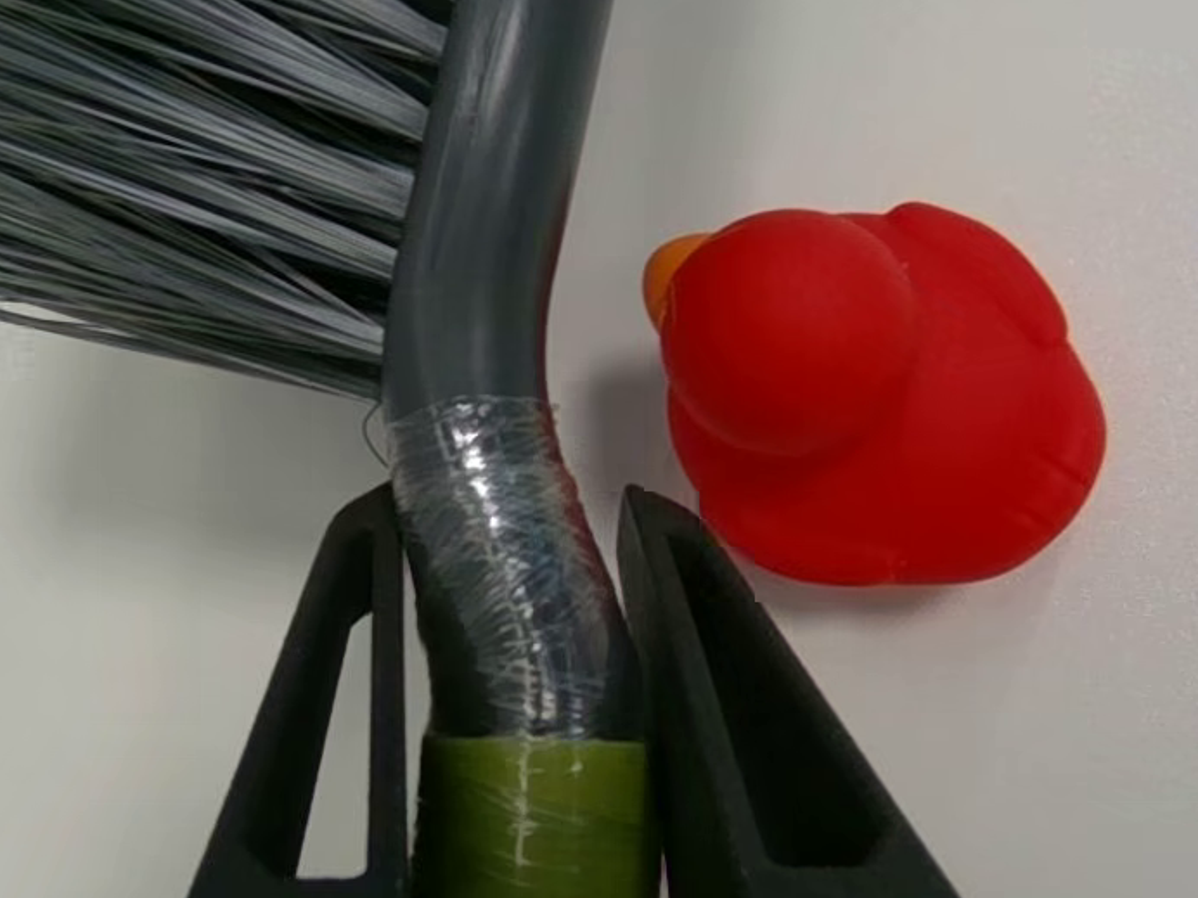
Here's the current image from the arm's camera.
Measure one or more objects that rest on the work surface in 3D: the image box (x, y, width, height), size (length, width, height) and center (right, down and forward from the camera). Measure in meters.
red rubber duck: [644, 204, 461, 381]; [0.046, 0.044, 0.044]; [0.033, -0.004, 0.144] m

